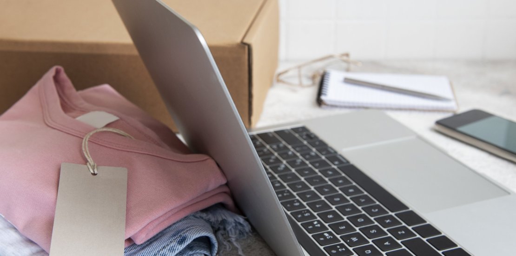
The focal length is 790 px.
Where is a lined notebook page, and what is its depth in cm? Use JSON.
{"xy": [383, 97], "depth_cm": 92.8}
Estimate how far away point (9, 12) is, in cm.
84.6
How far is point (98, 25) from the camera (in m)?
0.831
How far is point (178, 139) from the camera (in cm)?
73.0
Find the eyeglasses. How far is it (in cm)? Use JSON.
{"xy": [315, 70], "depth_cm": 105.8}
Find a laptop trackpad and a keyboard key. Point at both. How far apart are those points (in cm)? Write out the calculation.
Laptop trackpad: pixel (423, 174), depth ≈ 70.7 cm
Keyboard key: pixel (373, 188), depth ≈ 68.4 cm
Offset in the image plane ≈ 4.9 cm
Depth offset = 70.7 - 68.4 = 2.3 cm
Total distance = √(offset in the image plane² + depth offset²) = √(4.9² + 2.3²) = 5.4 cm
